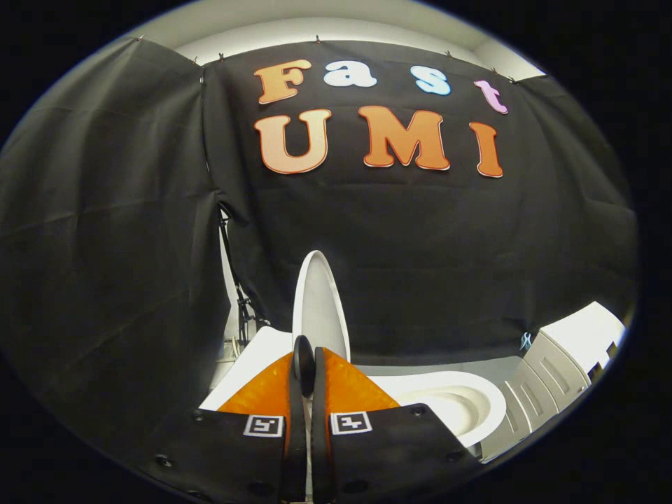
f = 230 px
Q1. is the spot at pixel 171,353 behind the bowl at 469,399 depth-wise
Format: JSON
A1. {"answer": true}

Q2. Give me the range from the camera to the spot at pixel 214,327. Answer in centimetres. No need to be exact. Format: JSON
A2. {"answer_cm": 96}

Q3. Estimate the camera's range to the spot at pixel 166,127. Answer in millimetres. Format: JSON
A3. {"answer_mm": 609}

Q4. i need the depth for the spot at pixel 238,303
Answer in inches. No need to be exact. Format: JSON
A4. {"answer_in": 46}

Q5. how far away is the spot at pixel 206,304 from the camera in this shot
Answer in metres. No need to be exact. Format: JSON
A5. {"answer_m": 0.91}

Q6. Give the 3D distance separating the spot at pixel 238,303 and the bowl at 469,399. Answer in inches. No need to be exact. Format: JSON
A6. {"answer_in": 48}

